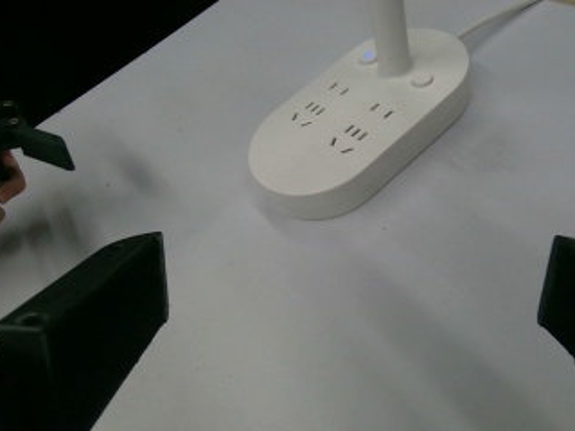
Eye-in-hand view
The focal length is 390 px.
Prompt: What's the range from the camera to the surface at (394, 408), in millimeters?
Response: Approx. 188 mm.

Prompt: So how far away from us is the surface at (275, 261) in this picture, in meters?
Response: Approx. 0.260 m.

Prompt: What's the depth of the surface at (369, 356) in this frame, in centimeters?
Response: Approx. 20.6 cm.

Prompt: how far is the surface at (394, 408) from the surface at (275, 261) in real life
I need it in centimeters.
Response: Approx. 11.4 cm.

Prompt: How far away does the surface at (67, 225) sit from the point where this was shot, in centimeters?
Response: Approx. 35.8 cm.

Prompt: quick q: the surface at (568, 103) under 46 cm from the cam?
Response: Yes.

